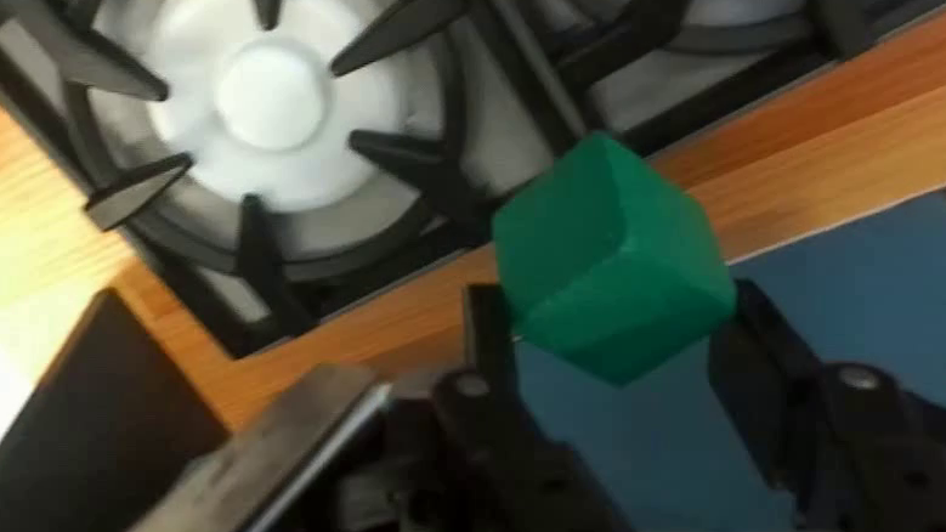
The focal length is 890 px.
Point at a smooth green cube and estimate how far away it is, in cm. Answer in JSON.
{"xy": [616, 260], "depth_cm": 13.8}
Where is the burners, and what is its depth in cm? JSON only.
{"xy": [272, 95], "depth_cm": 24.9}
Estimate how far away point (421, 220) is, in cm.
26.3
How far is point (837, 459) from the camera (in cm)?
10.6
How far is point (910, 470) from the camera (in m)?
0.10
